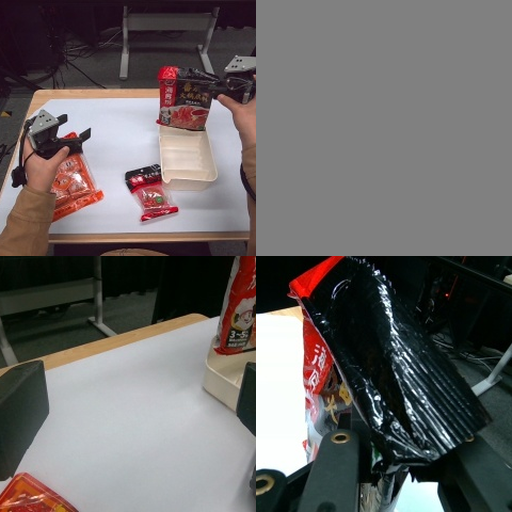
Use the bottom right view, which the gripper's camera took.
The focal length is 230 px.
| how much farther the spot at pixel (280, 402) is than the spot at pixel (354, 366) | 31 cm |
| far object the crinkled pouch seen at (392, 361) vs the spot at pixel (507, 384) | the spot at pixel (507, 384) |
| the spot at pixel (356, 312) distance from viewpoint | 9 cm |
| the spot at pixel (353, 286) camera depth | 9 cm |
| depth reading for the spot at pixel (380, 455) | 7 cm |
| measured depth of the spot at pixel (327, 417) | 15 cm |
| Euclidean distance the spot at pixel (354, 366) to the spot at pixel (380, 455) | 3 cm |
| distance between the crinkled pouch seen at (392, 361) and the spot at pixel (356, 312) | 3 cm |
